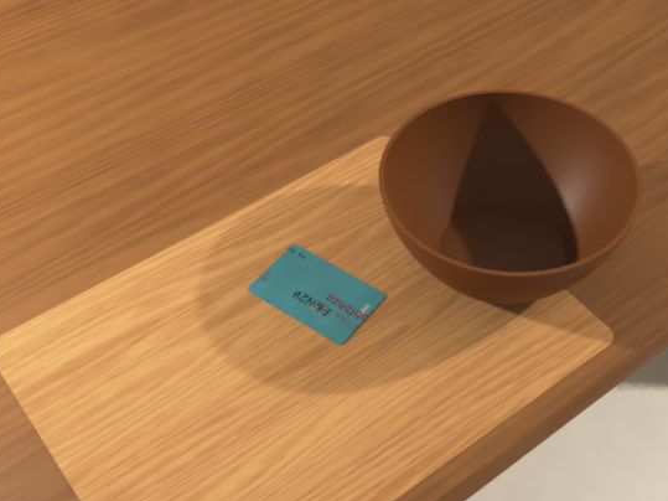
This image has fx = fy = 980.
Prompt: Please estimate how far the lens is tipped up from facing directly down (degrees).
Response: 41°

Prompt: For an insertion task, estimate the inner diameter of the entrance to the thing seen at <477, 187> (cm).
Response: 17.1 cm

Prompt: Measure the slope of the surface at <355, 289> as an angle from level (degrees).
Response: 0°

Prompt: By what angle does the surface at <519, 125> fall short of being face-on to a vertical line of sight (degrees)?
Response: 68°

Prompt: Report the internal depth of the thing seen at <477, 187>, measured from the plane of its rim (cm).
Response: 7.8 cm

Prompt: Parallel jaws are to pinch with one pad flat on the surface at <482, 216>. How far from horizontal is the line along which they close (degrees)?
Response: 90°

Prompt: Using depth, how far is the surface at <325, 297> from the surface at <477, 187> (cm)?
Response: 14.7 cm

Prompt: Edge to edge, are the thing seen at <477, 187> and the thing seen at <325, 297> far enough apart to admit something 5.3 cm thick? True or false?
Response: false

